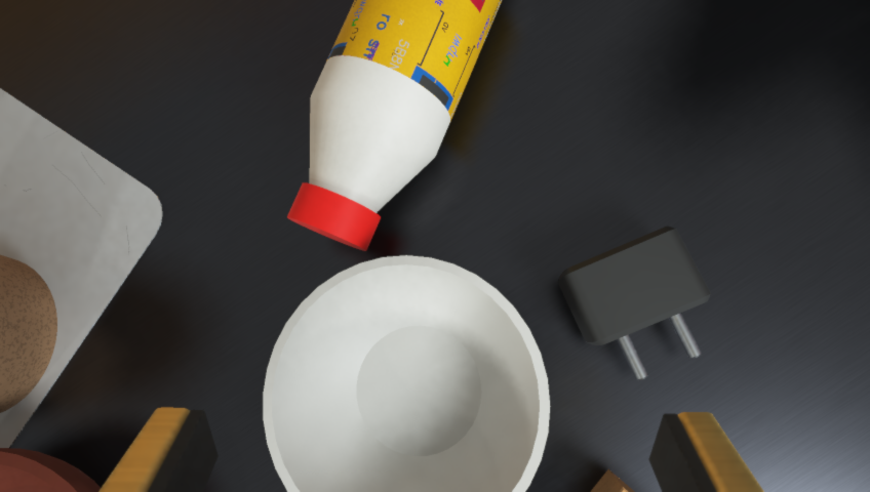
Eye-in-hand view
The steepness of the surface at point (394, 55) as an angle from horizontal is 15 deg.
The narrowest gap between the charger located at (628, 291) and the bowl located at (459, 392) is 2.1 cm.
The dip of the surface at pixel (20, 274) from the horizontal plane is 82 deg.
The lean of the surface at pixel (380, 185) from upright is 28 deg.
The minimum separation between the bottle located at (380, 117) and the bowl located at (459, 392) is 0.8 cm.
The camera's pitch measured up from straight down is 12 deg.
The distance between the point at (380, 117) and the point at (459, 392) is 10.1 cm.
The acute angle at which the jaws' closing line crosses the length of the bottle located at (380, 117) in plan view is 68 deg.
